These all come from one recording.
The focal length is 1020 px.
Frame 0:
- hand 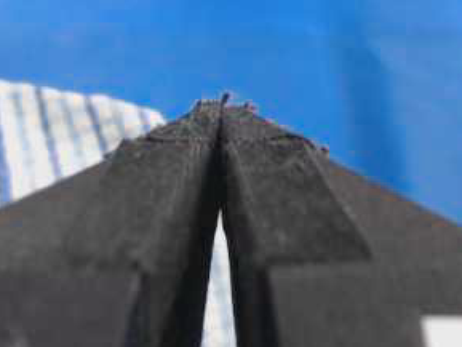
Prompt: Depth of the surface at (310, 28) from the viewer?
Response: Approximately 0.690 m

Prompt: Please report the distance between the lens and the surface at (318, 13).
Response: Approximately 0.702 m

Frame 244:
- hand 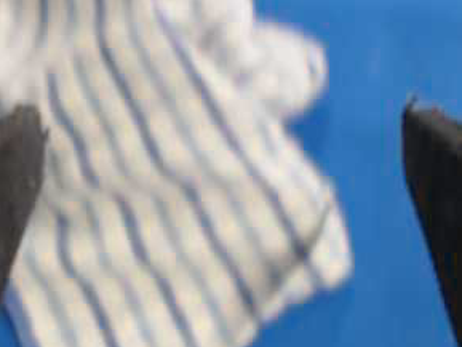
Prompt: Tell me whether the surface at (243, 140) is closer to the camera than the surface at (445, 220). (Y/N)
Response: N

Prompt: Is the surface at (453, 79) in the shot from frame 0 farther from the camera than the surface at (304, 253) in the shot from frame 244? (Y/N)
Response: Y

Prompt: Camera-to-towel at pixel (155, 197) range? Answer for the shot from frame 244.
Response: Approximately 0.400 m

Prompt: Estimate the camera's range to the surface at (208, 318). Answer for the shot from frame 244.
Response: Approximately 0.391 m

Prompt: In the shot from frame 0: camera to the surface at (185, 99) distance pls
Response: Approximately 0.627 m

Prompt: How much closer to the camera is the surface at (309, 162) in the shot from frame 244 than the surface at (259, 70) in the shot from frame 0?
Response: 0.233 m

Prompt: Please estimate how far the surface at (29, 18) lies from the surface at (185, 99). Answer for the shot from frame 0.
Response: Approximately 0.141 m

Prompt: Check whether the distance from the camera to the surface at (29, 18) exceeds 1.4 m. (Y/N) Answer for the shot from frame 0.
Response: N

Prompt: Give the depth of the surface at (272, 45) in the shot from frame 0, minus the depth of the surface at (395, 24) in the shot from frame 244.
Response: 0.223 m

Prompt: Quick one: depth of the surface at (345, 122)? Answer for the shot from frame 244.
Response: Approximately 0.431 m

